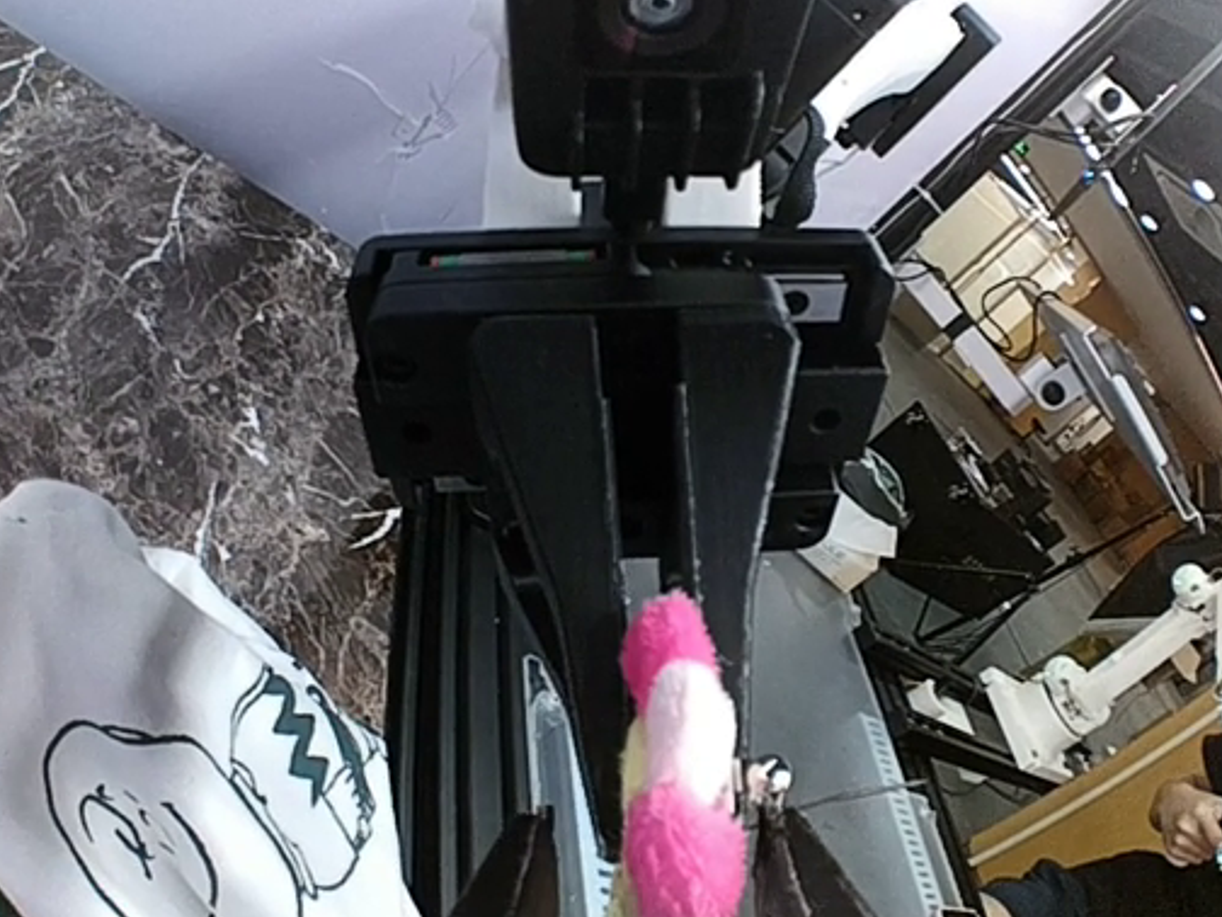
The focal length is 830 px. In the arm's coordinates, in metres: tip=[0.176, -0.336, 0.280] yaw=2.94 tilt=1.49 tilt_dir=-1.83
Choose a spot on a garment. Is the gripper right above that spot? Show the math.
Garment: pixel (117, 799)
Going straight down, the gripper lands at: (641, 852)
Offset right in the image ≈ -0.053 m
Offset up in the image ≈ 0.046 m
Image right, in the arm's axes = (cos(yaw), sin(yaw)) = (cos(2.94), sin(2.94)) = (-0.980, 0.200)
Image up, in the arm's axes = (-sin(yaw), cos(yaw)) = (-0.200, -0.980)
Move = offset right × image right + offset up × image up = -0.053 × (-0.980, 0.200) + 0.046 × (-0.200, -0.980) = (0.043, -0.056) m
New position = tip + move = (0.176, -0.336) + (0.043, -0.056) = (0.219, -0.392) m
Length of the move = √(0.043² + (-0.056)²) = 0.071 m
Lined up (within 0.02 m)? 0.071 ≥ 0.02, so no
